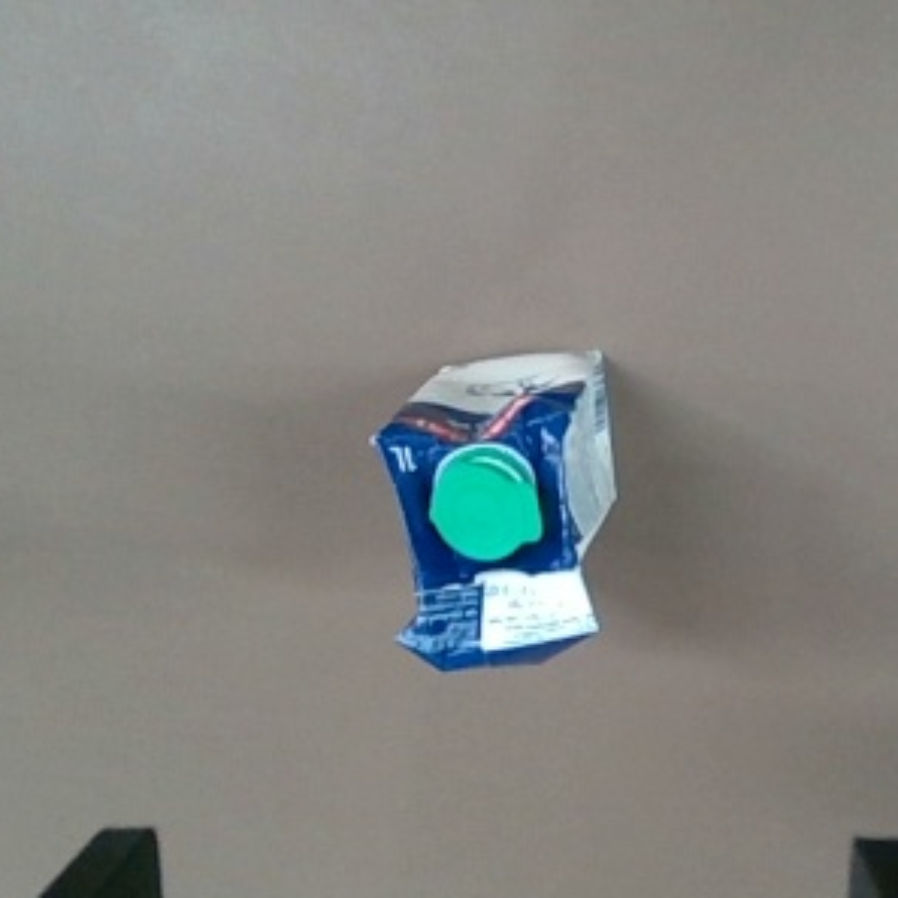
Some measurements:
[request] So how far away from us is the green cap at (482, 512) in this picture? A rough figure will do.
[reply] Roughly 0.34 metres from the viewpoint.
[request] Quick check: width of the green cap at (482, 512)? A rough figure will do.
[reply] It measures about 0.03 metres.
